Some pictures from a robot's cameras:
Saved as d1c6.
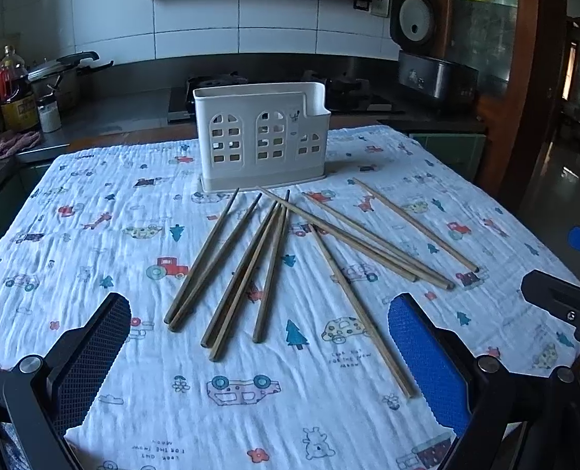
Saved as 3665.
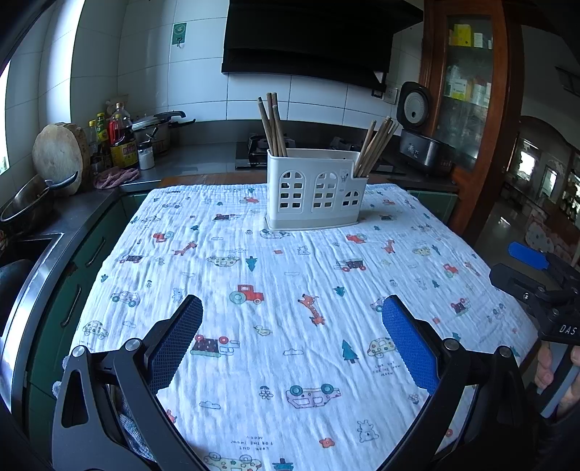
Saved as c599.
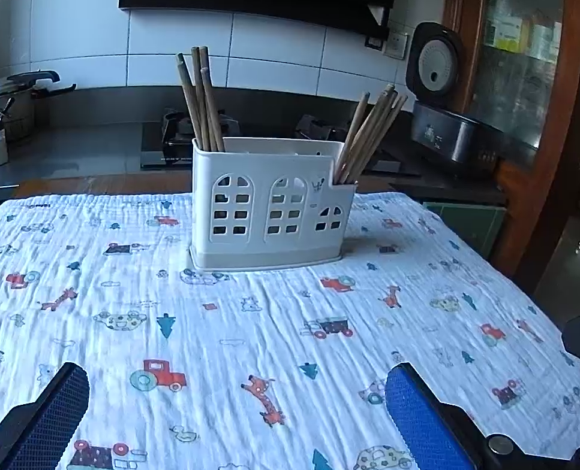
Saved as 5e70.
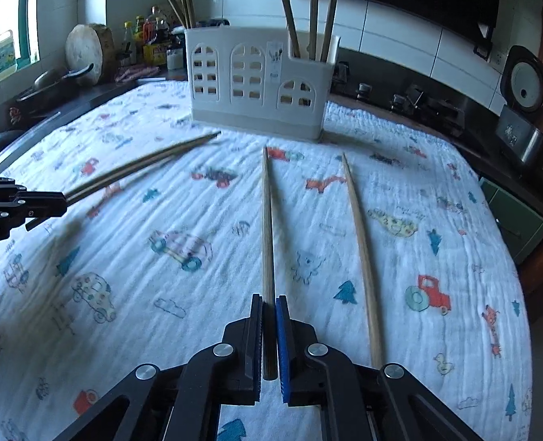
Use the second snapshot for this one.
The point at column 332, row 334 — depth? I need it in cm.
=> About 25.1 cm from the camera.
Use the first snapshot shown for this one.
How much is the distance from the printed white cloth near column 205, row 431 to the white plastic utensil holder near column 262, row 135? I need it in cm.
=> Roughly 36.0 cm.
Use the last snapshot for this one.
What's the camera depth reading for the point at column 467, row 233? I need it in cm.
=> It's about 21.3 cm away.
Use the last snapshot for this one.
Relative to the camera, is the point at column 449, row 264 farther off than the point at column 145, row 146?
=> No
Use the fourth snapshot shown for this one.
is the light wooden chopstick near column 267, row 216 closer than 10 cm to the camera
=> No
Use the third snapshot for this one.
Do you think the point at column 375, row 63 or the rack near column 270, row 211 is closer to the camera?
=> That would be the rack near column 270, row 211.
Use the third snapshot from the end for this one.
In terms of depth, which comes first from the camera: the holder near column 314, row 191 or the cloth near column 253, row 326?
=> The nearer one is the cloth.
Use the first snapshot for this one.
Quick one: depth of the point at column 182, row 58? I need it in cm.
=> 102.4 cm.
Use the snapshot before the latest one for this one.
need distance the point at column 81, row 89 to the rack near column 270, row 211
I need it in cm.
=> It comes to 94.2 cm.
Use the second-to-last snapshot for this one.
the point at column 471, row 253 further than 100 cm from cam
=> No
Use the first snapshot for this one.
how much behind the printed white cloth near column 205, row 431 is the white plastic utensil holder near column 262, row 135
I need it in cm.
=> The white plastic utensil holder near column 262, row 135 is 22.7 cm farther back.
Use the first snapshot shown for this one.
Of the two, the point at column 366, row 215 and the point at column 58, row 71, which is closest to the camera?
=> The nearer one is the point at column 366, row 215.
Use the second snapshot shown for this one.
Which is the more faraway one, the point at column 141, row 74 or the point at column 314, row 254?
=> The point at column 141, row 74 is further away.
